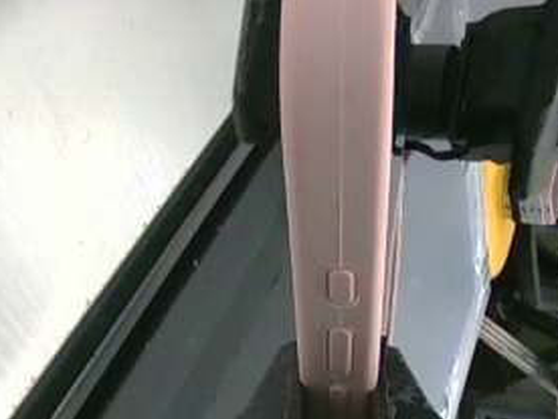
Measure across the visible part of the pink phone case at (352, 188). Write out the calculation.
Real size ≈ 1.2 cm
Opposite edges: (288, 188), (387, 188)
Apparent size = 387 − 288 = 99 px
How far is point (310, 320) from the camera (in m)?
0.112
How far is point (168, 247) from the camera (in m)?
0.348
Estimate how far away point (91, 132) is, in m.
0.289
